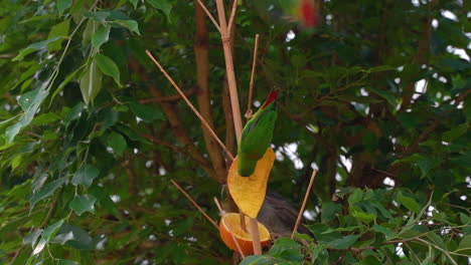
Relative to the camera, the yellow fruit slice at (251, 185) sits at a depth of one hundred thirty-four centimetres.
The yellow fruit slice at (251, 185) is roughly five centimetres across.
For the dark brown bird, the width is six centimetres.
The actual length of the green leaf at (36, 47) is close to eight centimetres.
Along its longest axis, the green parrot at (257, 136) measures twelve centimetres.
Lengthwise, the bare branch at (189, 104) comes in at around nineteen centimetres.
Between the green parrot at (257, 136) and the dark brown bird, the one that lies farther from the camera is the dark brown bird.
